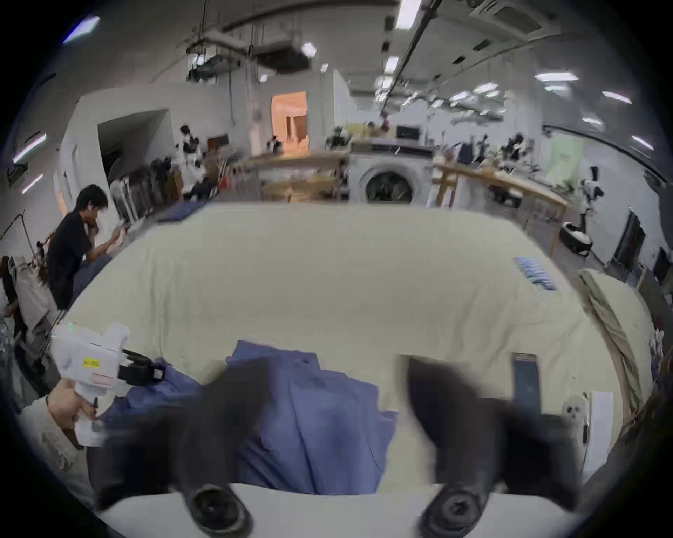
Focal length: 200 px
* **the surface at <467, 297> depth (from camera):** 41.1 cm.
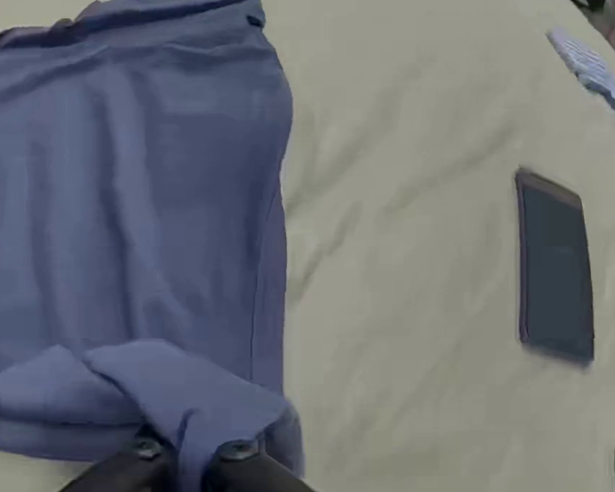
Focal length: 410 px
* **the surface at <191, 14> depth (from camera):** 38.2 cm.
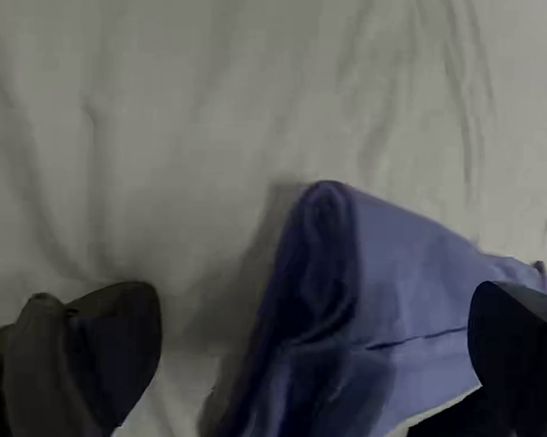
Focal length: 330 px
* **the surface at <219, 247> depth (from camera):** 11.3 cm.
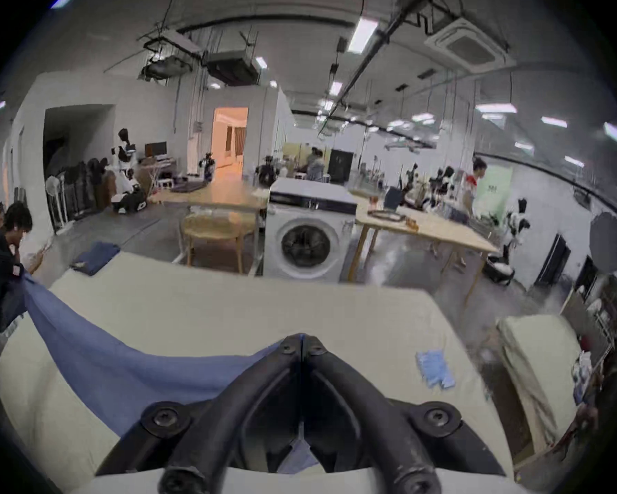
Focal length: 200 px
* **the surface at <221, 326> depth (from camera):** 58.3 cm.
